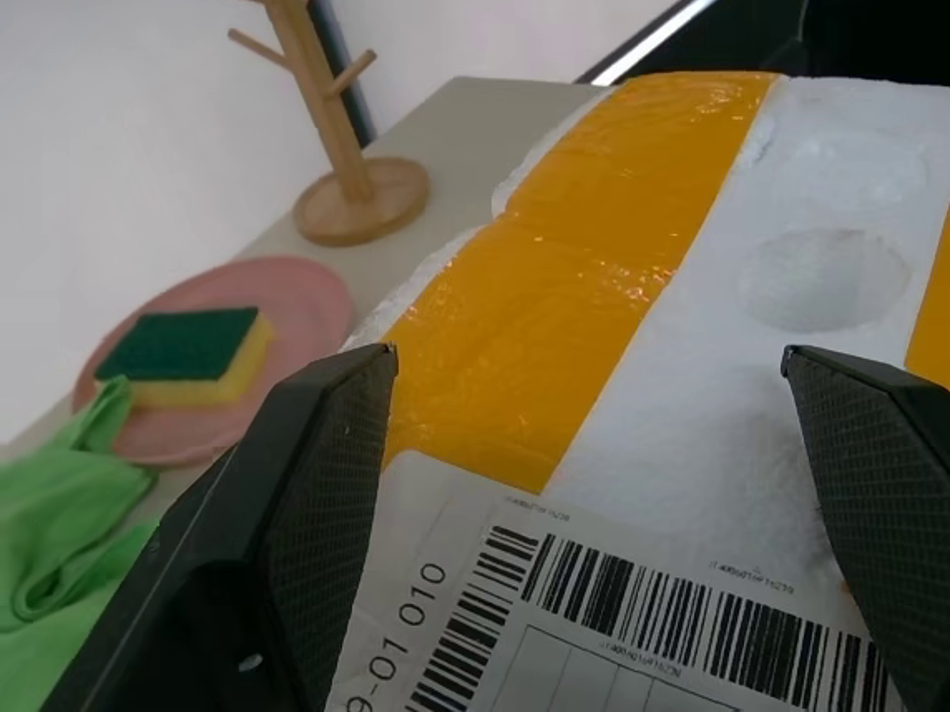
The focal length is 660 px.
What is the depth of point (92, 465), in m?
0.371
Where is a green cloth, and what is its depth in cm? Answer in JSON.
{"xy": [48, 513], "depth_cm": 35.0}
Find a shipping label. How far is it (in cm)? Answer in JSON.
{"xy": [633, 611], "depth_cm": 9.3}
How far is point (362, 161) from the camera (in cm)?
58.0
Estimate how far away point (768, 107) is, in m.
0.174
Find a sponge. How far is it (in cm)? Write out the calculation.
Location: (185, 351)
Edges: (96, 366), (267, 354)
Size in pixels = √((267 − 96)² + (366 − 354)²) = 171 px
True size ≈ 11.6 cm
Distance = focal length × true size ÷ size in pixels = 660 × 11.6 ÷ 171 = 44.8 cm
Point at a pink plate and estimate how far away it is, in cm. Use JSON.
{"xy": [318, 306], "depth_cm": 47.3}
